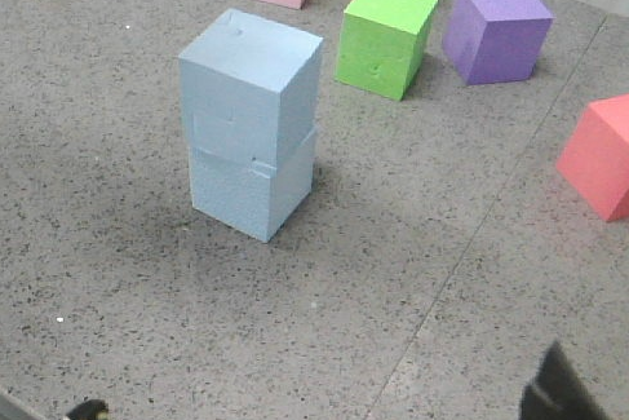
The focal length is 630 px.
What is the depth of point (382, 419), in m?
0.346
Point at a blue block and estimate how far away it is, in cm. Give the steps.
Pixel: (249, 71)
Opposite edges: (237, 163), (255, 16)
Apparent size = sqrt((255 - 237)^2 + (163 - 16)^2) = 148 px
Actual size ≈ 8.4 cm
Depth = focal length * actual size / apparent size = 630 * 8.4 / 148 = 35.8 cm
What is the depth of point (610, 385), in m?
0.374
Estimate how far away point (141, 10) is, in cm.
57.4
